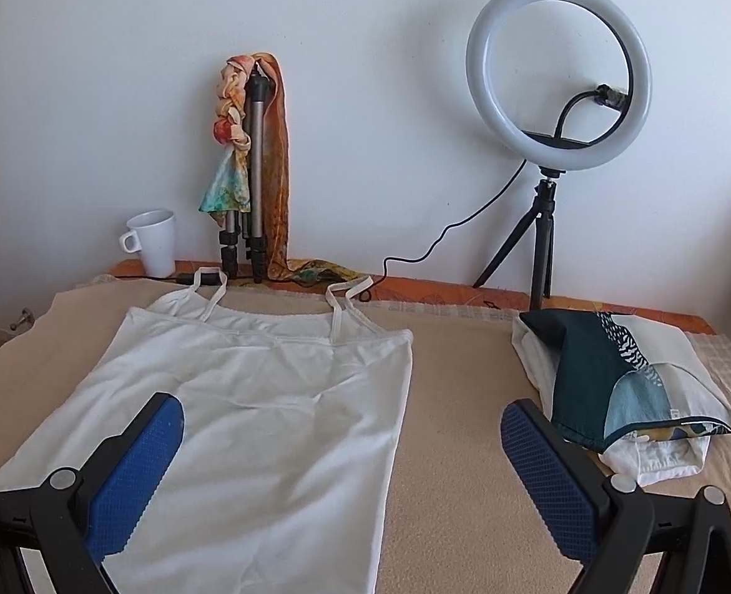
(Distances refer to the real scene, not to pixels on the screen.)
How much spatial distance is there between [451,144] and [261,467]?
0.465 m

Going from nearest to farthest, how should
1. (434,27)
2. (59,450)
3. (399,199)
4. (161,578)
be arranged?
(161,578) → (59,450) → (434,27) → (399,199)

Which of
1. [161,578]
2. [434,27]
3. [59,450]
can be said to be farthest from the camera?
[434,27]

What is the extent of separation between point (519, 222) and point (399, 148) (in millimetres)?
214

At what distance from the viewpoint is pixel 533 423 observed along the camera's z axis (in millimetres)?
92

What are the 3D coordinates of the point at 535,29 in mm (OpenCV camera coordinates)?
(246, -369, 401)

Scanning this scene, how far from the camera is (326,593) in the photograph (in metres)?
0.199

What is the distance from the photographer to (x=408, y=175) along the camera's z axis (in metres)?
0.533

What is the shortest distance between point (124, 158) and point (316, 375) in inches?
20.14

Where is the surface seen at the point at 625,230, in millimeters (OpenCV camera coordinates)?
(444, -109, 538)

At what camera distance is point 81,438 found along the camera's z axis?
0.269 metres

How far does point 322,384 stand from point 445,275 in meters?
0.310

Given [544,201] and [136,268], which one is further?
[136,268]

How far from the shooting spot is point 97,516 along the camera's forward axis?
53 millimetres

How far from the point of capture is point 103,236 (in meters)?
0.624

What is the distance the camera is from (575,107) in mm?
449

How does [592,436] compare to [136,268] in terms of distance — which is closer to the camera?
[592,436]

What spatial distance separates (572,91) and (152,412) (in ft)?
1.966

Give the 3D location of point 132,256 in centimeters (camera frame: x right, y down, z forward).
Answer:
(-44.7, -7.6, 64.1)

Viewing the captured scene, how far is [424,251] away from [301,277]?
0.635 ft

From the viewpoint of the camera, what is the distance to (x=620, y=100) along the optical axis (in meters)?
0.382

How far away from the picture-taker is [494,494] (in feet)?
0.911
